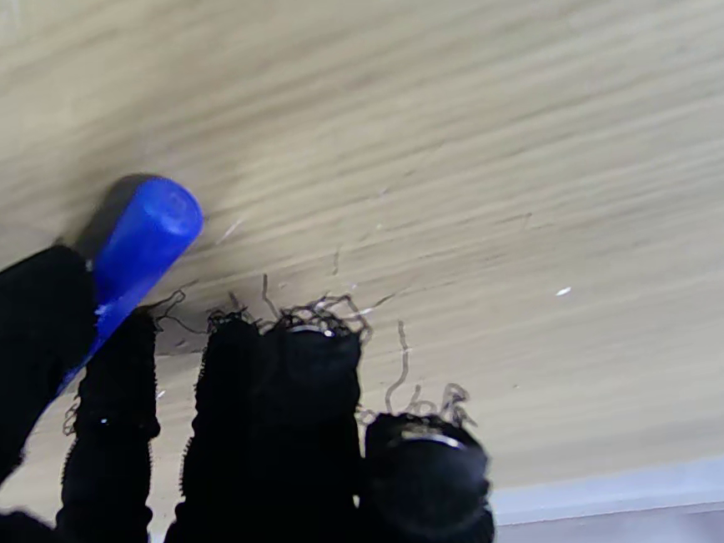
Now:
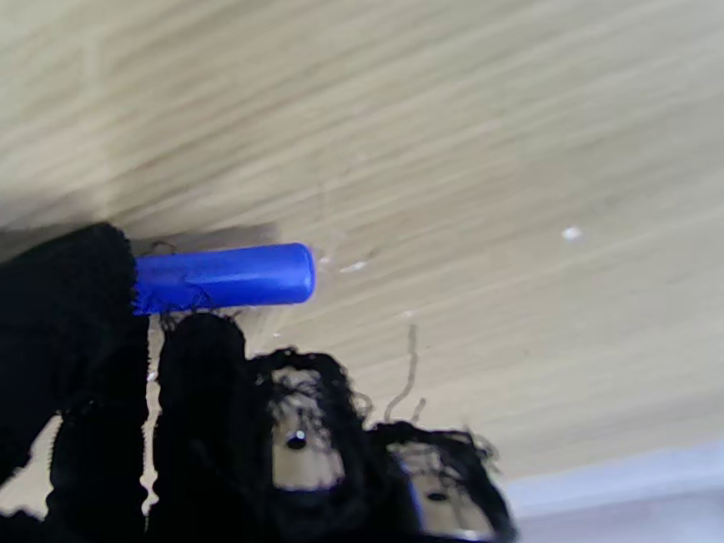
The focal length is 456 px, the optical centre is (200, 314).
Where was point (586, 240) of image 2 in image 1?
[576, 298]
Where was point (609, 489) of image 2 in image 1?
[582, 503]
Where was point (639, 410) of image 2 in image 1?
[615, 436]
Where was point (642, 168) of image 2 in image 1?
[632, 243]
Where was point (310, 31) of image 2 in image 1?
[344, 128]
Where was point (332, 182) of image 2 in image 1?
[349, 245]
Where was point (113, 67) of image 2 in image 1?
[163, 149]
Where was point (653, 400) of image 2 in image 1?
[629, 428]
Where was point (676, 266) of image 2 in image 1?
[657, 321]
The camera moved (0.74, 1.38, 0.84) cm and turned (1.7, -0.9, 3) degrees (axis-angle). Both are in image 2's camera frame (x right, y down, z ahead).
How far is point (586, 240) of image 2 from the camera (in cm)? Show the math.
In image 1: (576, 298)
Lens distortion: small
With the camera's turn undone = (576, 298) rotated by (-1.7, 0.9, -3) degrees = (587, 291)
Parallax in y = 291 - 240 = 51 px
Pixels from centre = 291 - 314 = -23 px
Depth = (focal length * move down - pixels from centre * move ahead) / parallax = (456 * 1.38 - (-23) * 0.84) / 51 = (629.28 - (-19.32)) / 51 = 648.6 / 51 = 12.7 cm
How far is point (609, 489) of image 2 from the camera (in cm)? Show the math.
In image 1: (582, 503)
Lens distortion: small
With the camera's turn undone = (582, 503) rotated by (-1.7, 0.9, -3) degrees = (609, 501)
Parallax in y = 501 - 489 = 12 px
Pixels from centre = 501 - 314 = 187 px
Depth = (focal length * move down - pixels from centre * move ahead) / parallax = (456 * 1.38 - 187 * 0.84) / 12 = (629.28 - 157.08) / 12 = 472.2 / 12 = 39.4 cm
